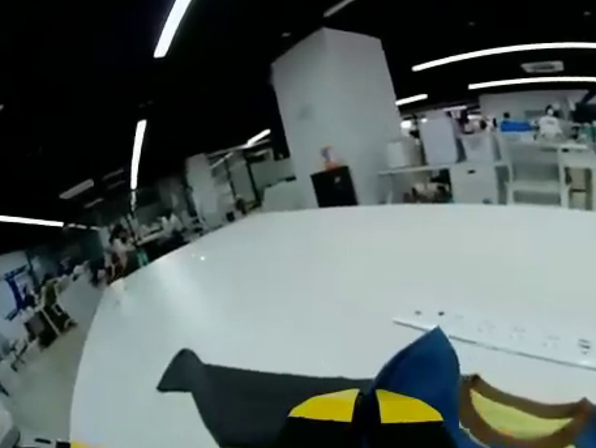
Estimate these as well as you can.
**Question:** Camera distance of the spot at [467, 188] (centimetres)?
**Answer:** 186.2 cm

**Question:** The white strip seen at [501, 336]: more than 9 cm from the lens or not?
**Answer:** yep

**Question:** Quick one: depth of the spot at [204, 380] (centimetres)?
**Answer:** 32.9 cm

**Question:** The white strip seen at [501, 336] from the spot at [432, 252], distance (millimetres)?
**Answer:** 285 mm

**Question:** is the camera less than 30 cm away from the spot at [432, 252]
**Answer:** nope

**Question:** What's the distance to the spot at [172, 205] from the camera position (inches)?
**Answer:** 202.7 in

